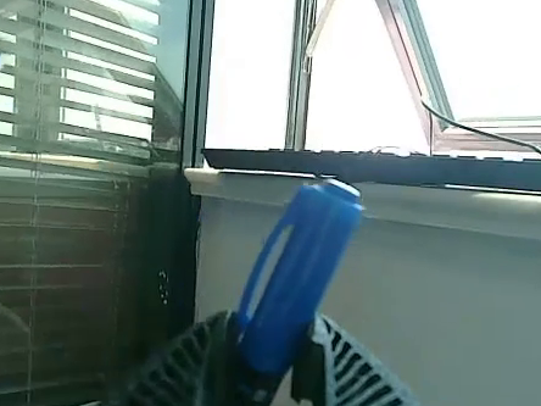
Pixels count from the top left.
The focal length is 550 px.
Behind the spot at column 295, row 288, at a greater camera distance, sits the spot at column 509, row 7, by 64.5 cm.
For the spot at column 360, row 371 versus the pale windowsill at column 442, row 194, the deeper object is the pale windowsill at column 442, row 194.
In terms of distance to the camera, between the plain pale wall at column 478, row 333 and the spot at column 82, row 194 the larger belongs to the spot at column 82, row 194.
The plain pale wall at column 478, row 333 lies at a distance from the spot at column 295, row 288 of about 34.3 cm.
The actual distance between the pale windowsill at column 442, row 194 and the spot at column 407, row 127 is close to 63.6 cm.
